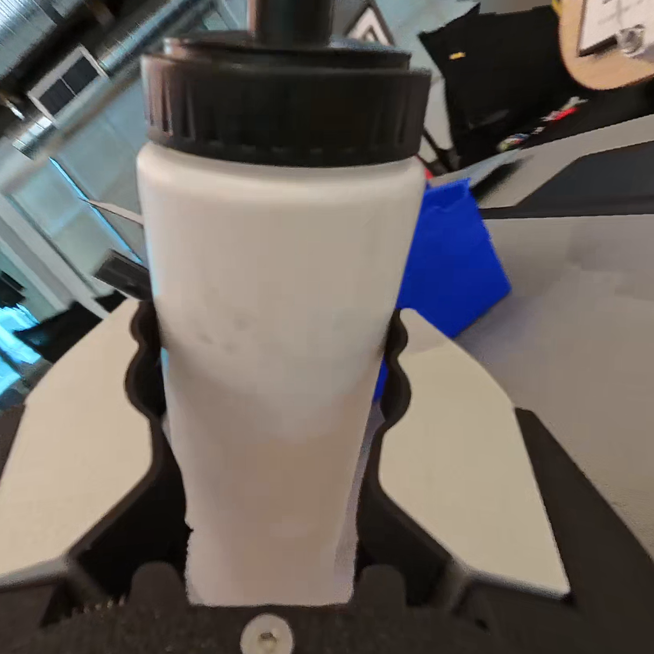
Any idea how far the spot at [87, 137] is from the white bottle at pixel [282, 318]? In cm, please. 565.2
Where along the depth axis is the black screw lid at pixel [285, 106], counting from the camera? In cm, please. 7.7
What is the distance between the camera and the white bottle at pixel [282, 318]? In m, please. 0.096
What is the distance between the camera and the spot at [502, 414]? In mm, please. 91
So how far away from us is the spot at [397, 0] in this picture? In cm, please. 500.3
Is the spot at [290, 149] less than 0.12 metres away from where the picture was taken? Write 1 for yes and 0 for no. 1
